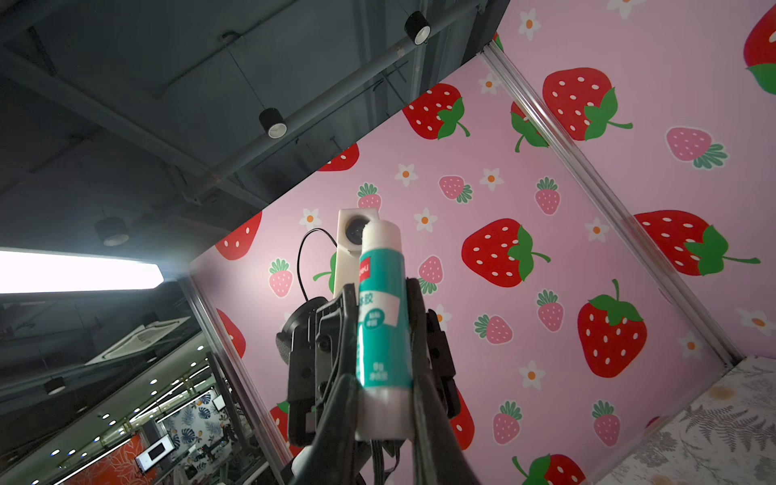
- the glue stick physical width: 18 mm
